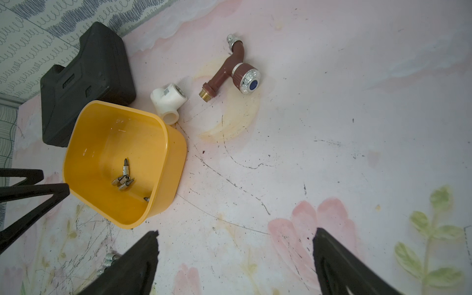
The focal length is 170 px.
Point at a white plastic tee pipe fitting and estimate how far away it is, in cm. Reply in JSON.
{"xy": [168, 98], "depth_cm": 28.9}
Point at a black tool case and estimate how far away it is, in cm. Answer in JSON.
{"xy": [95, 77], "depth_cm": 32.9}
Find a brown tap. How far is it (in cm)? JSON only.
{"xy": [244, 74], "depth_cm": 23.8}
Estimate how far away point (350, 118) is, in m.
0.215
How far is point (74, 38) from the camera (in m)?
0.443
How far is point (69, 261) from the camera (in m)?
0.366
